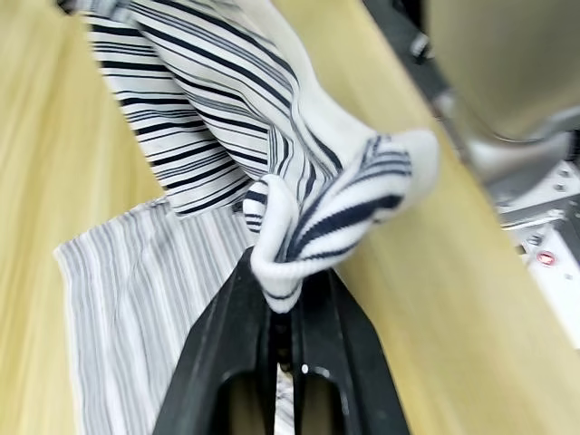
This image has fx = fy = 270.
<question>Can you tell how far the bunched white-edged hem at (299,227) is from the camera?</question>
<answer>6.4 cm</answer>
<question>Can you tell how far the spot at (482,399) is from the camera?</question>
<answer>17.8 cm</answer>
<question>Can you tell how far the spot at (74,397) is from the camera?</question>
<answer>24.6 cm</answer>
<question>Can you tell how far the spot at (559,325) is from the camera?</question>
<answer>18.4 cm</answer>
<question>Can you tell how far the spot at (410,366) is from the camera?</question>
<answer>19.5 cm</answer>
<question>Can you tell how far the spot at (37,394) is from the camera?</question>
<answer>25.6 cm</answer>
